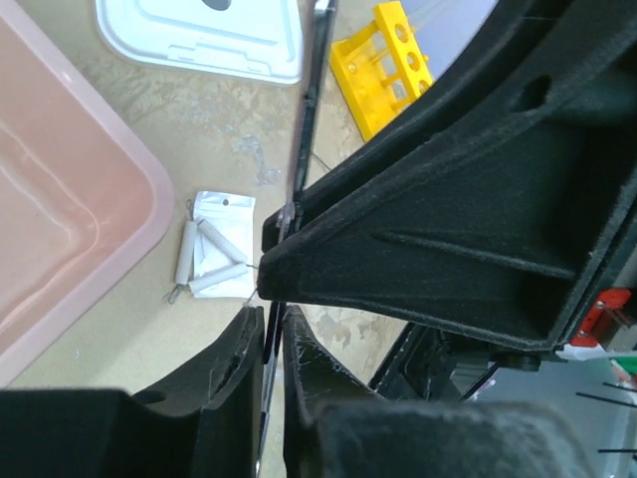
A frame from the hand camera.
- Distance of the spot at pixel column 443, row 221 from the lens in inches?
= 4.3
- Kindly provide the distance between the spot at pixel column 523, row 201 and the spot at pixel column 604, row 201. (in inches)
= 0.7
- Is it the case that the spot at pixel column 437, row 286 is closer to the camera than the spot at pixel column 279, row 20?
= Yes.
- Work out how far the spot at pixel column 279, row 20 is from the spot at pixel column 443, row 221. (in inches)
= 16.7
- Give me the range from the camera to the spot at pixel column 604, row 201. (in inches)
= 3.8
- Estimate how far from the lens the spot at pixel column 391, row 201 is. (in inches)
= 4.2
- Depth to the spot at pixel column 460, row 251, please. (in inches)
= 4.2
